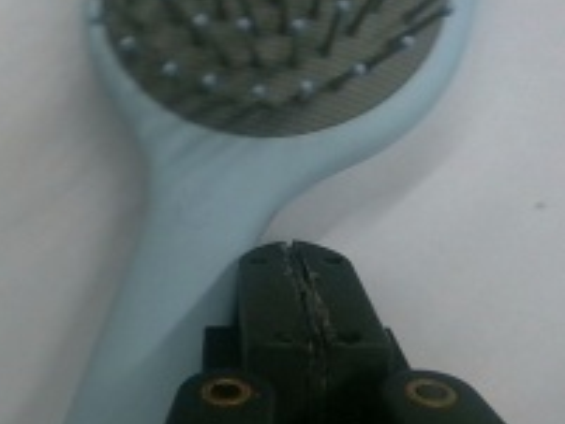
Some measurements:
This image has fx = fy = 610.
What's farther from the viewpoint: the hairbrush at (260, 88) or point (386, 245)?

point (386, 245)

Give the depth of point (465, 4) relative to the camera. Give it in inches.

roughly 4.0 inches

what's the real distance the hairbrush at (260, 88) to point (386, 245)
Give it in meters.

roughly 0.045 meters

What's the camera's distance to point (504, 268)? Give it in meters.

roughly 0.121 meters

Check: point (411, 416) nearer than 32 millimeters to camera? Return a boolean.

false

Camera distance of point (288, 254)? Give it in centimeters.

roughly 9.4 centimeters

